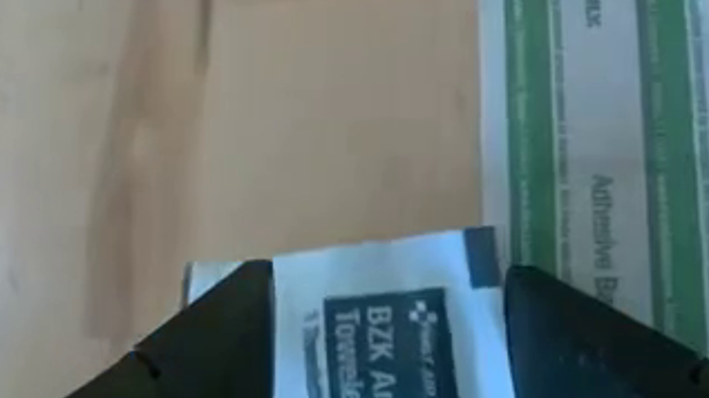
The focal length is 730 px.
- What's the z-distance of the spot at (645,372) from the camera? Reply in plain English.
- About 0.074 metres.
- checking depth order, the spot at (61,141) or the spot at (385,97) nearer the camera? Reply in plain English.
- The spot at (385,97), I think.
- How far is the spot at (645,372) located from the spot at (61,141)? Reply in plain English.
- It comes to 0.116 metres.
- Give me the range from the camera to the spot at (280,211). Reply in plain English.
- Roughly 0.126 metres.
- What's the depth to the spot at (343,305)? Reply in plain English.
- It's about 0.119 metres away.
